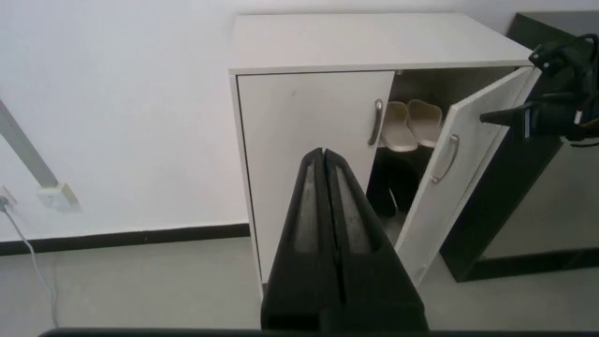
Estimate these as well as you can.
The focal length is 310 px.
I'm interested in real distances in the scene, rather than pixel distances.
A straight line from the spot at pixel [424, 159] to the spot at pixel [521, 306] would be 0.666m long.
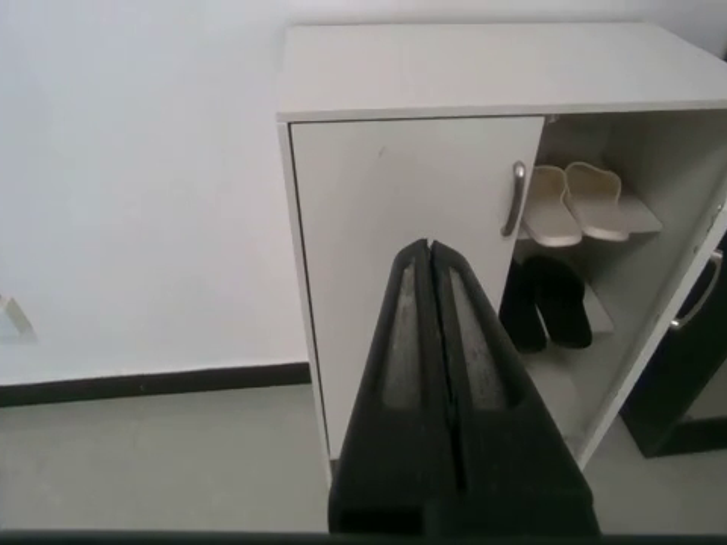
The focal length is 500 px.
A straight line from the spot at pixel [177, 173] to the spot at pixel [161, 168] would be 0.025m long.
